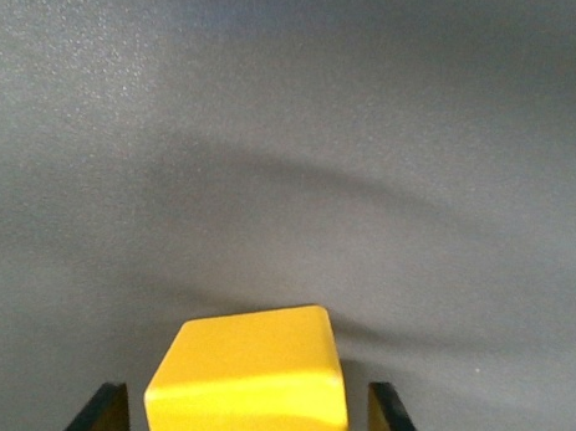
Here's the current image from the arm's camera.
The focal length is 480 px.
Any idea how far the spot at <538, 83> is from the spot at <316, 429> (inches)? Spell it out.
five inches

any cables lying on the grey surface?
No, none in view.

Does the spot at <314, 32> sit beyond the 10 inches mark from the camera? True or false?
false

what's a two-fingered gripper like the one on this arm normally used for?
It's used to grasp and hold objects so they can be picked up and moved.

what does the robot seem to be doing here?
Grasping a yellow block

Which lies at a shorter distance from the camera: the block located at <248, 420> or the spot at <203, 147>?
the block located at <248, 420>

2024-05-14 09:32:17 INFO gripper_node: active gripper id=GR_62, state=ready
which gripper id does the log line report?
The log reports gripper id GR_62.

